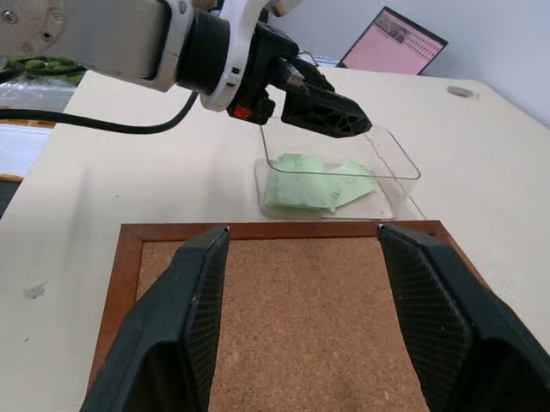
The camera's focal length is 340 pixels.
deeper of the spot at (213, 62) and the spot at (76, 15): The spot at (213, 62)
range to the spot at (346, 393): 21cm
the spot at (435, 350) z distance from camera: 7cm
